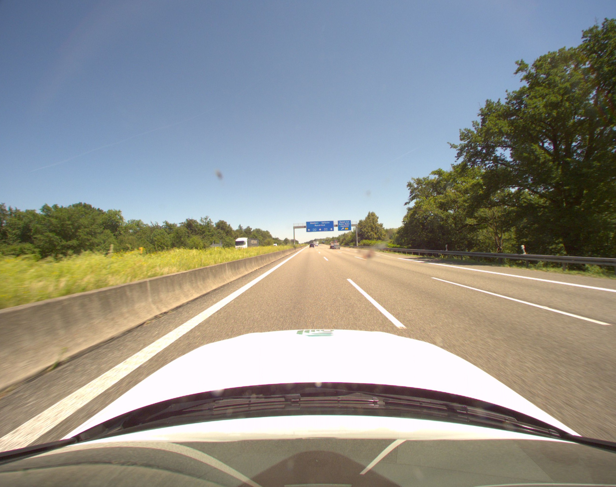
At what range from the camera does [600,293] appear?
668 centimetres

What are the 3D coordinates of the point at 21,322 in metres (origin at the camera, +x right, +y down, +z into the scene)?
(-3.43, 0.93, 2.71)

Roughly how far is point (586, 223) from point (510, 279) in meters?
9.59

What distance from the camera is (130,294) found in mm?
4393

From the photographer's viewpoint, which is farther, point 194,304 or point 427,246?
point 427,246

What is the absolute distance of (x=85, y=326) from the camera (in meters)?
3.45

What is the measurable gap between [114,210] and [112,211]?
1.46 meters

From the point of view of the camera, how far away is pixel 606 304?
17.8 ft

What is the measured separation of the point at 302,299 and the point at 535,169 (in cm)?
1772

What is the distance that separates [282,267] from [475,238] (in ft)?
99.8

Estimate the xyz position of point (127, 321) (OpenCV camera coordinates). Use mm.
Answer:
(-3293, 1402, 4119)

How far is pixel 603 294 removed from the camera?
6.47 meters

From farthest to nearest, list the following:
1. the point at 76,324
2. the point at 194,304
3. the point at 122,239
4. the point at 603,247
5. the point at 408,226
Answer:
the point at 122,239, the point at 408,226, the point at 603,247, the point at 194,304, the point at 76,324

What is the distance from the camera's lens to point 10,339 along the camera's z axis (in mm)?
2599

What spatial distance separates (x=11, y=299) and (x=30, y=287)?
1.32 ft

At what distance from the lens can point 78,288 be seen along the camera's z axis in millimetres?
3673

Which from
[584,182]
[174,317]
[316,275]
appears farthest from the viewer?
[584,182]

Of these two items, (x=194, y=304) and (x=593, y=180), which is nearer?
(x=194, y=304)

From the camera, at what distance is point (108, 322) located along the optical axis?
12.5 ft

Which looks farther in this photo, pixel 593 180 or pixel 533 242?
pixel 533 242

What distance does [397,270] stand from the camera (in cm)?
1280

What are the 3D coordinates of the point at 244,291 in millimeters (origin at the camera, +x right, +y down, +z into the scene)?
(-2236, 1620, 7643)

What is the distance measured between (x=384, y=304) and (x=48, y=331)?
19.2ft
